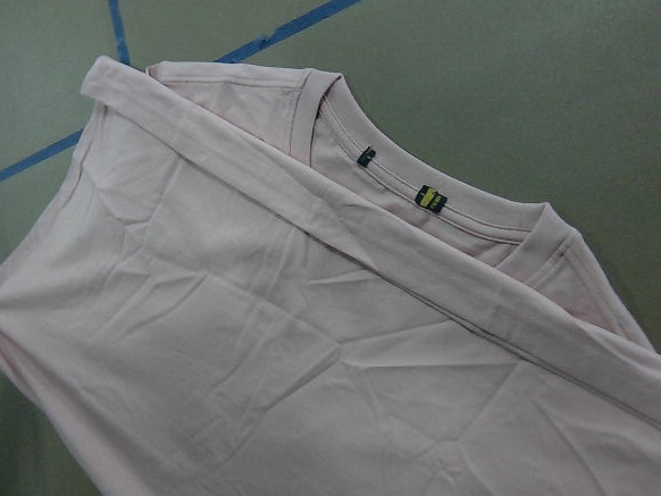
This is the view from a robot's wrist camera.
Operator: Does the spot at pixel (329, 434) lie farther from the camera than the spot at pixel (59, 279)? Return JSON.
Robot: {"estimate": false}
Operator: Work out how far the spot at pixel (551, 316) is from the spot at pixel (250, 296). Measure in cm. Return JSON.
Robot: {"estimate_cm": 18.7}
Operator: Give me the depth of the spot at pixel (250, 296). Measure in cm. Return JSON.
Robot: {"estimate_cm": 35.5}
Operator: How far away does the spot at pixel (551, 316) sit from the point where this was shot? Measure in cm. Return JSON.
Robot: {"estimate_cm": 28.0}
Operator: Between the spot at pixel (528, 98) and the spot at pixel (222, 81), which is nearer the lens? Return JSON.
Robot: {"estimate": "spot at pixel (528, 98)"}
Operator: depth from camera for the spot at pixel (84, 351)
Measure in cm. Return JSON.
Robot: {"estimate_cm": 40.1}
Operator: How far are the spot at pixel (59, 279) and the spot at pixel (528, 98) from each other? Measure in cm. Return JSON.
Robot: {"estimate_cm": 36.2}
